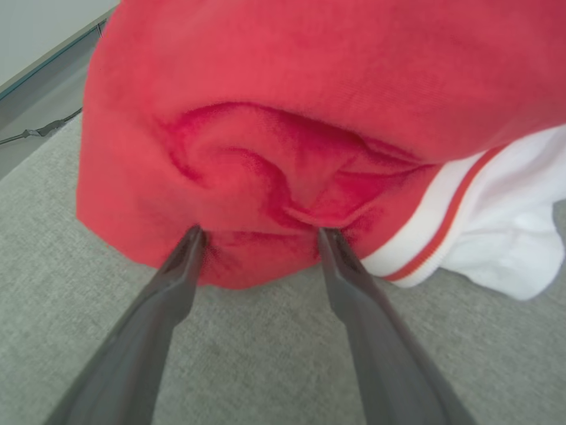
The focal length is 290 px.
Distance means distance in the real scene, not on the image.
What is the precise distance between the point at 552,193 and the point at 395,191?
0.049 metres

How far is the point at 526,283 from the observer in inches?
3.41

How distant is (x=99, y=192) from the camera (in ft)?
0.293

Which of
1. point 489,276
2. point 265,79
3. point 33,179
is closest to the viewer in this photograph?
point 265,79

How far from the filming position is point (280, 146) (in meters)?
0.074

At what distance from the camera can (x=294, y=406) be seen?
80 mm

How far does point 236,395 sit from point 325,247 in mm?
49

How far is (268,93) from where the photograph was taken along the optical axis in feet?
0.223

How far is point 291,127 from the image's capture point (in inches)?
2.94

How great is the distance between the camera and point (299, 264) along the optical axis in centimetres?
9.5

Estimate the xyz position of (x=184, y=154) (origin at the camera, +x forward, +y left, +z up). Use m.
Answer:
(0.077, 0.028, 0.016)

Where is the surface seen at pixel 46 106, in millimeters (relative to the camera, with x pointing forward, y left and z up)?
(502, 459, 206)

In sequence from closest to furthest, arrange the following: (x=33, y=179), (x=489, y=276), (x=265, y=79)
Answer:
(x=265, y=79) < (x=489, y=276) < (x=33, y=179)

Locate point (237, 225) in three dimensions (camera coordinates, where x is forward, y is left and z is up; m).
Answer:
(0.084, 0.013, -0.004)

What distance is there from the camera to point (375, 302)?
0.072 meters

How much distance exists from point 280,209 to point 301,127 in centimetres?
2.5

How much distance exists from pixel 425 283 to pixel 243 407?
0.212 feet

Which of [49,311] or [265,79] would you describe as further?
[49,311]

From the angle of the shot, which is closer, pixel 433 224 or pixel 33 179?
pixel 433 224

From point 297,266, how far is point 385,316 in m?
0.033

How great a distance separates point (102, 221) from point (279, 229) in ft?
0.195

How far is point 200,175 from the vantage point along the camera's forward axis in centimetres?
7.7
